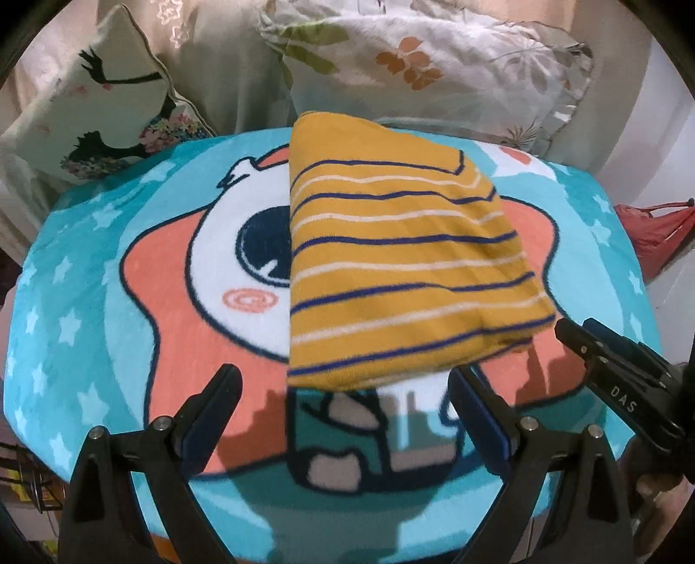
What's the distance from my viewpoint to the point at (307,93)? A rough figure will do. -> It's roughly 29cm from the lens.
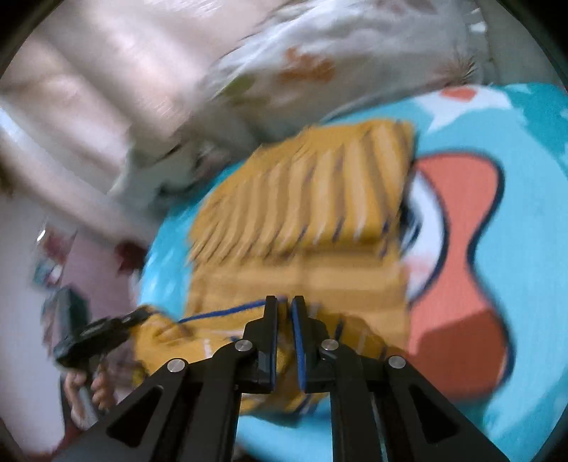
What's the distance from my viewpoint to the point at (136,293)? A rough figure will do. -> It's roughly 118cm from the lens.
